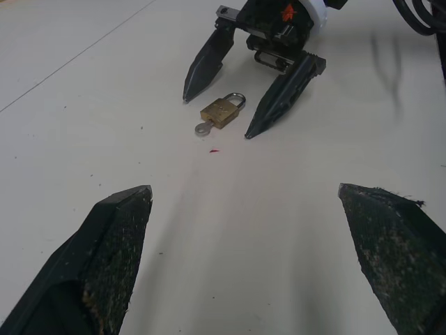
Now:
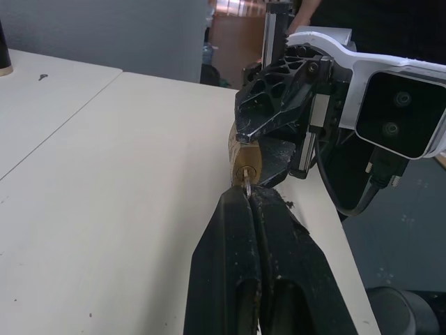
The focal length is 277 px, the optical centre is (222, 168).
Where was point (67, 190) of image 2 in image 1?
[139, 50]
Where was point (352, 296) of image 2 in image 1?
[430, 146]
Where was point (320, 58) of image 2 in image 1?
moved
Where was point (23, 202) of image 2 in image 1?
[105, 58]
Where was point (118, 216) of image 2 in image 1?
[177, 66]
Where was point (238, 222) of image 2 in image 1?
on the gripper
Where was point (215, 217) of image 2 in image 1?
on the gripper
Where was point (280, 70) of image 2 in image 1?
moved
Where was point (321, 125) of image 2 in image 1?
moved
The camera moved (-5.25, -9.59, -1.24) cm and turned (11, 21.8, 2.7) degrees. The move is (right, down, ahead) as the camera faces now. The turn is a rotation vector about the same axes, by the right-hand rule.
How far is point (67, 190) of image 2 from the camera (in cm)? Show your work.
Match in image 1: (139, 50)
Lens distortion: small
With the camera's turn undone = (139, 50) rotated by (-11, -21.8, -2.7) degrees = (7, 98)
Shift in y = 98 - 190 = -92 px
Pixels from centre = 98 - 168 = -70 px
Depth = (focal length * move down - pixels from centre * move ahead) / shift = (277 * (-9.59) - (-70) * (-1.24)) / (-92) = (-2656.43 - 86.8) / (-92) = -2743.23 / (-92) = 29.8 cm
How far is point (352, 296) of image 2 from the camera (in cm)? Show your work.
Match in image 1: (430, 146)
Lens distortion: small
With the camera's turn undone = (430, 146) rotated by (-11, -21.8, -2.7) degrees = (297, 193)
Shift in y = 193 - 296 = -103 px
Pixels from centre = 193 - 168 = 25 px
Depth = (focal length * move down - pixels from centre * move ahead) / shift = (277 * (-9.59) - 25 * (-1.24)) / (-103) = (-2656.43 - (-31)) / (-103) = -2625.43 / (-103) = 25.5 cm
